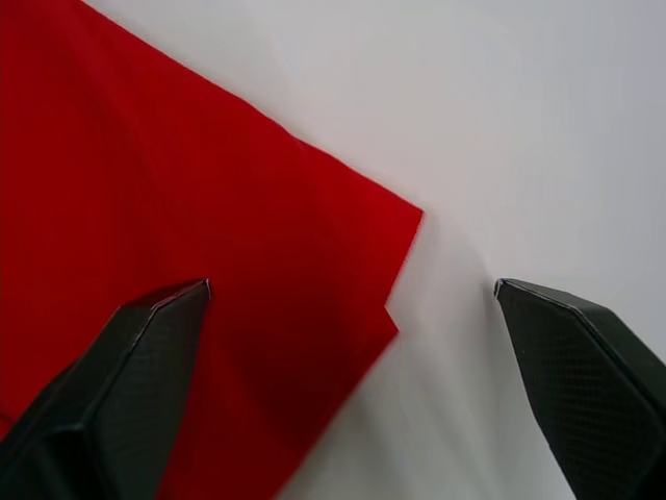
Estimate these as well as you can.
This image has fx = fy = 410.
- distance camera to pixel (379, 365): 4 inches
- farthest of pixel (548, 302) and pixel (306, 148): Pixel (306, 148)
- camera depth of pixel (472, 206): 4 inches
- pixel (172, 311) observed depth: 3 inches
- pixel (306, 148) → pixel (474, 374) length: 3 inches
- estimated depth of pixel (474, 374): 4 inches
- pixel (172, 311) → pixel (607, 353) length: 3 inches
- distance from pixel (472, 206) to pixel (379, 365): 2 inches
